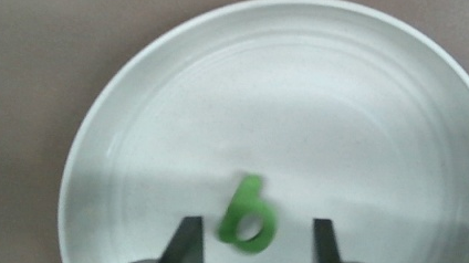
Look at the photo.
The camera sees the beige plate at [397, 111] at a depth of 20.1 cm.
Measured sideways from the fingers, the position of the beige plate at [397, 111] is 6.2 cm right.
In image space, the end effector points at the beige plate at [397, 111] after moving up.
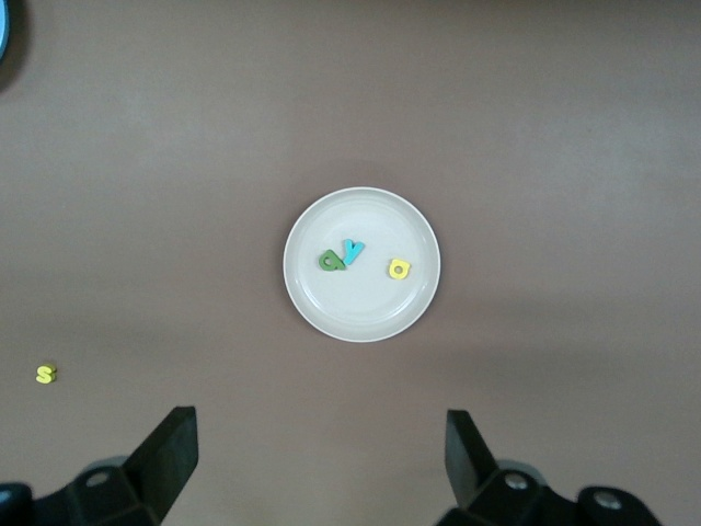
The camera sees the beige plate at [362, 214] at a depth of 54.4 cm.
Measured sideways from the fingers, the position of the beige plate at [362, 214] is 2.6 cm right.
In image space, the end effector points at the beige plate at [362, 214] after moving up.
